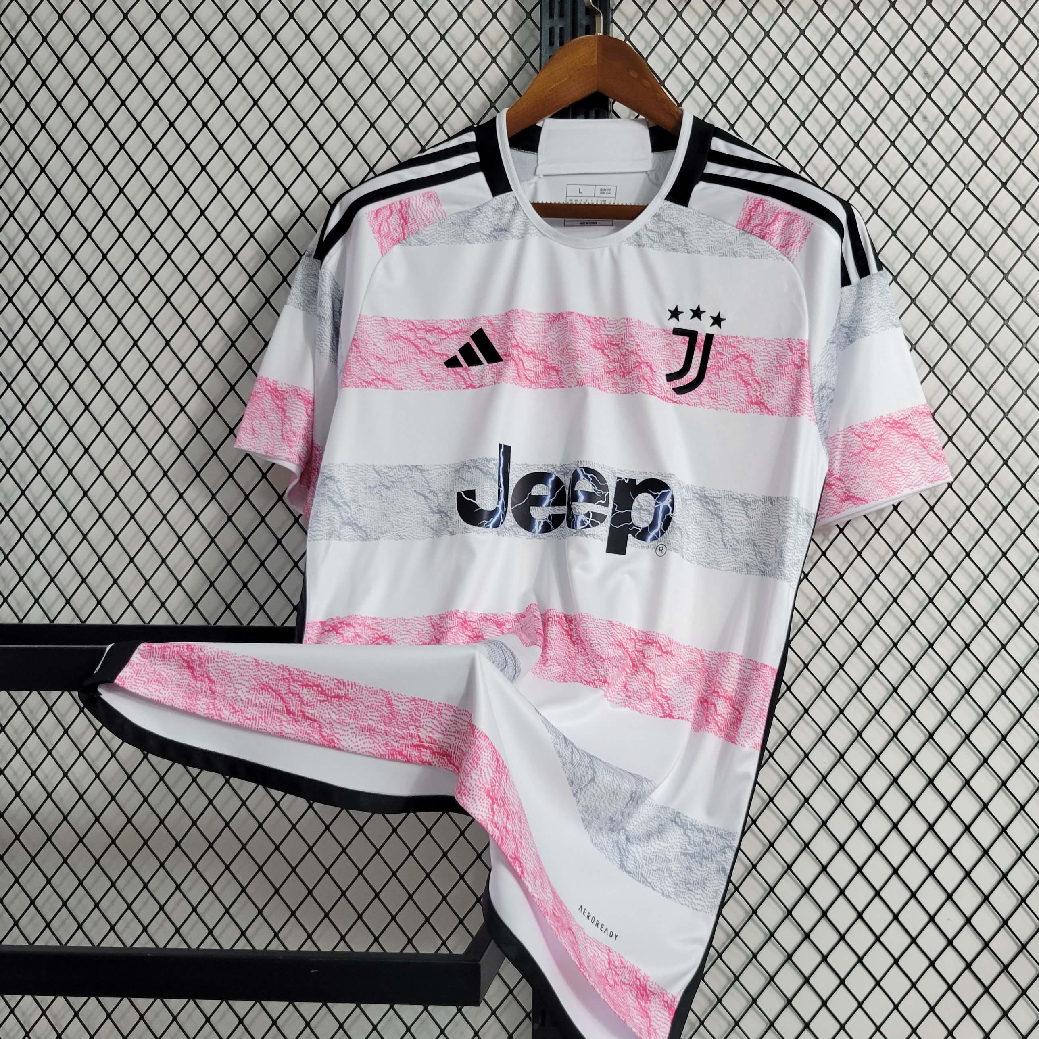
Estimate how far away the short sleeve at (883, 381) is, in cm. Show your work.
Opposite edges: (841, 288), (910, 494)
True size ≈ 18.7 cm
Size in pixels = sqrt((910 - 841)^2 + (494 - 288)^2) = 217 px
Focal length ≈ 1220 px
Distance from the camera = focal length * true size / size in pixels = 1220 * 18.7 / 217 = 105.1 cm
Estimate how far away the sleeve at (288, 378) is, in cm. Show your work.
Opposite edges: (313, 243), (308, 512)
True size ≈ 24.0 cm
Size in pixels = sqrt((313 - 308)^2 + (512 - 243)^2) = 269 px
Distance from the camera = focal length * true size / size in pixels = 1220 * 24.0 / 269 = 108.8 cm
